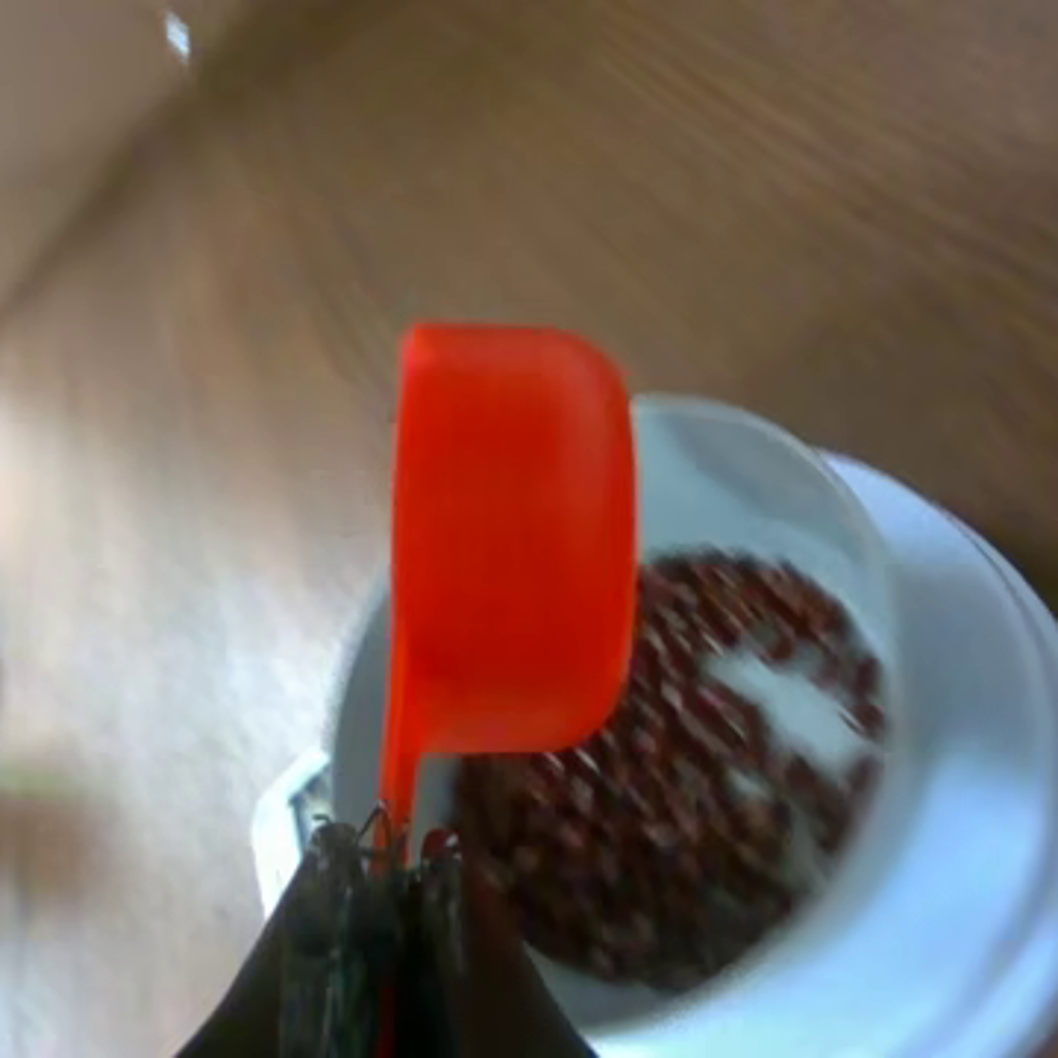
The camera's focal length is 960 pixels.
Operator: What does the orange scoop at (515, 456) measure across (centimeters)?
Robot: 2.6
